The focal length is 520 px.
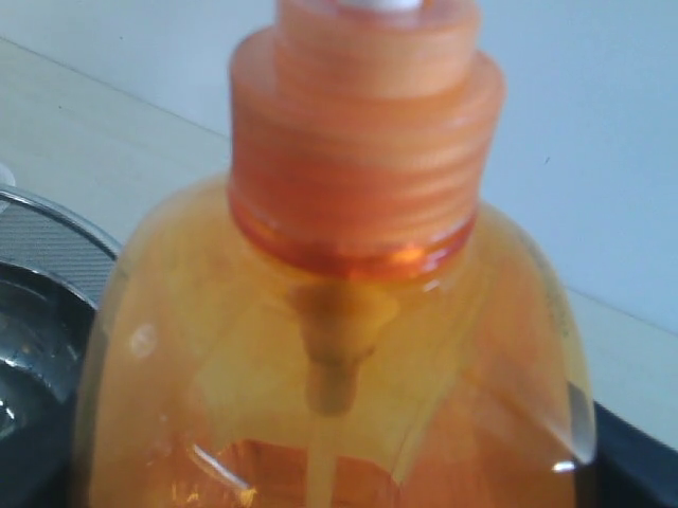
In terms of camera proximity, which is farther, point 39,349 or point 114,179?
point 114,179

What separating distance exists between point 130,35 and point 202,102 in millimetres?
71

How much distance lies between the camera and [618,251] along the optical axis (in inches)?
16.19

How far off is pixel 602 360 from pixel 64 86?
0.473 meters

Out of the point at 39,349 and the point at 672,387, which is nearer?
the point at 39,349

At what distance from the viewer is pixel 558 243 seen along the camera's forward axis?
422 mm

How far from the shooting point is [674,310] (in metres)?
0.435

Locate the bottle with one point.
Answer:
[339,319]

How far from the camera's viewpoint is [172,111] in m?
0.441

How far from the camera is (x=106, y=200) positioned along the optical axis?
13.80 inches

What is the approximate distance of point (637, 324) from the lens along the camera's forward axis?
446mm

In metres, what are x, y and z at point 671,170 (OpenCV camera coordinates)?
(0.227, -0.041, 0.359)

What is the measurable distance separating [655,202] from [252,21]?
31.5 centimetres

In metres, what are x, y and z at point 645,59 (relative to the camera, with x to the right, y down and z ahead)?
(0.187, -0.104, 0.320)

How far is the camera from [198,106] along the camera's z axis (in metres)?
0.430

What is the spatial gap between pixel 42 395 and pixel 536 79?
327 mm

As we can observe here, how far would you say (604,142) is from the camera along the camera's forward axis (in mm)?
359

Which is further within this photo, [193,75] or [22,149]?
[193,75]
